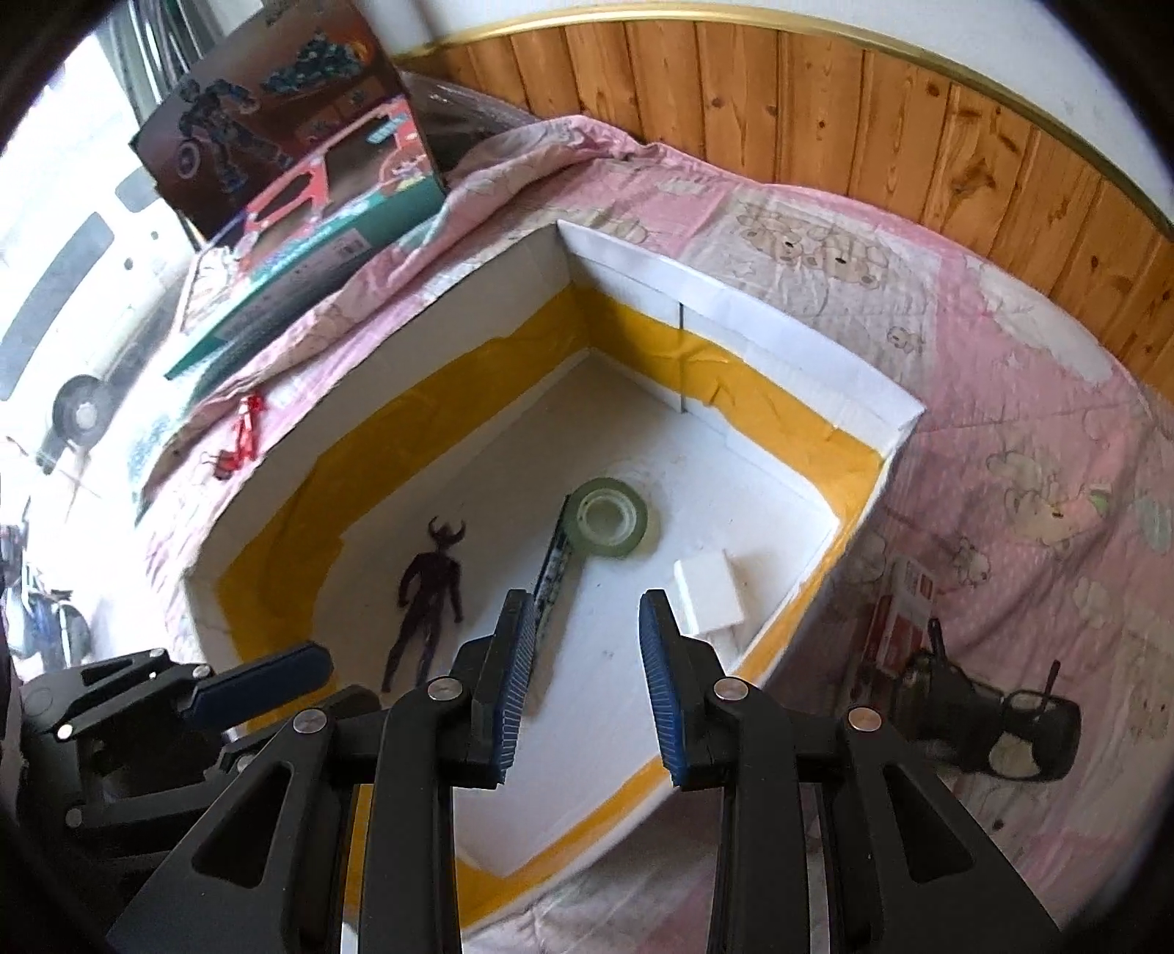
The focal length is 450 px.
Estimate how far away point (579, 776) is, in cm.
21.3
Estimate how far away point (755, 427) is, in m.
0.249
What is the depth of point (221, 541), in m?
0.194
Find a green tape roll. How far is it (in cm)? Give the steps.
Pixel: (605, 518)
Edges: (564, 512), (647, 521)
Size in pixels = √((647 - 564)² + (521 - 512)²) = 83 px
Actual size ≈ 4.9 cm
Depth = focal length · actual size / size in pixels = 450 · 4.9 / 83 = 26.6 cm
